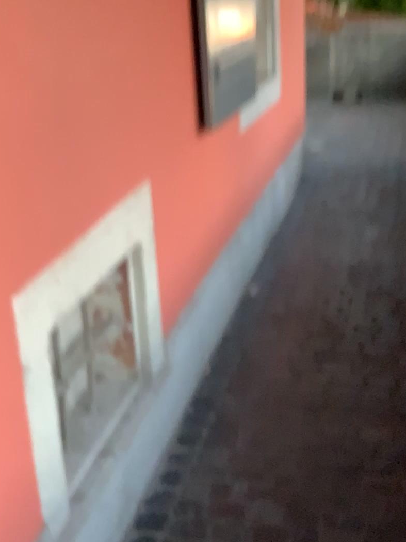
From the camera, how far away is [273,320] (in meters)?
3.23

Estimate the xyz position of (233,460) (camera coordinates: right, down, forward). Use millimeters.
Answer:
(88, 532, 2330)

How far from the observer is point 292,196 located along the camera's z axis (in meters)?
4.83

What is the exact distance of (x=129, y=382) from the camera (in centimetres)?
237

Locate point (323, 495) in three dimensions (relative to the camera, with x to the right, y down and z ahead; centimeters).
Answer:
(31, 58, 216)

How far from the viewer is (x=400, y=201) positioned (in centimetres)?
459

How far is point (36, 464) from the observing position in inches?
64.2

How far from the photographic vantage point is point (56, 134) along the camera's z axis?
5.60ft

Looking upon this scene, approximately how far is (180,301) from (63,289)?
1104 mm

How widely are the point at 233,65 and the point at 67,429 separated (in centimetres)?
171

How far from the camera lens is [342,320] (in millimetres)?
3182

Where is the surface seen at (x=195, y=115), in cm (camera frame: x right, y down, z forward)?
(-2, -52, 281)

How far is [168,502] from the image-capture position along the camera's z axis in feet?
7.10

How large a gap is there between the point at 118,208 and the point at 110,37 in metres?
0.41

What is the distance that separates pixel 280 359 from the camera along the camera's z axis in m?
2.91

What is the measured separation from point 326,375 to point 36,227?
1429mm
